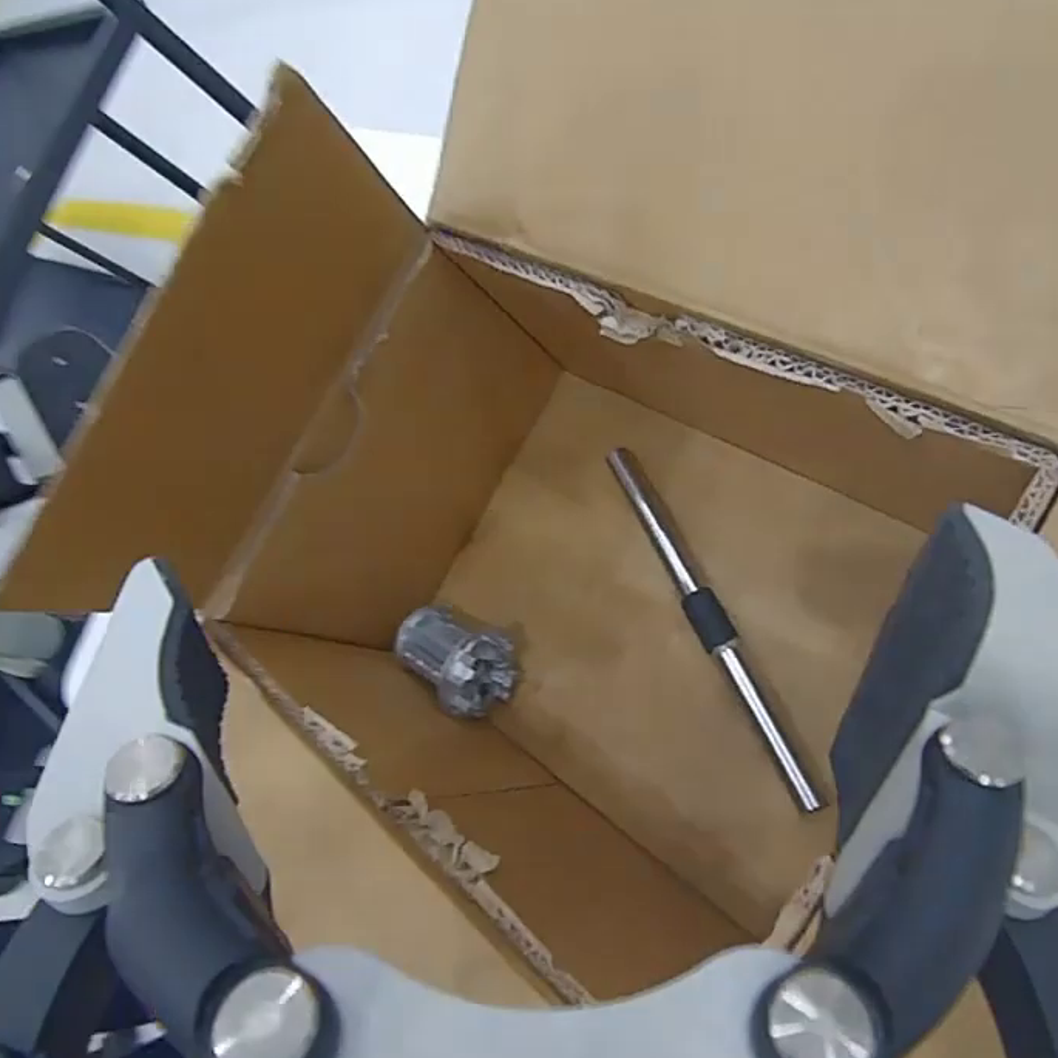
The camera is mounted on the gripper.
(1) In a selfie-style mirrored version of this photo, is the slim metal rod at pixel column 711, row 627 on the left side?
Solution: yes
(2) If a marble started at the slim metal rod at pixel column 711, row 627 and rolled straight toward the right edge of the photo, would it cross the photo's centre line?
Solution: no
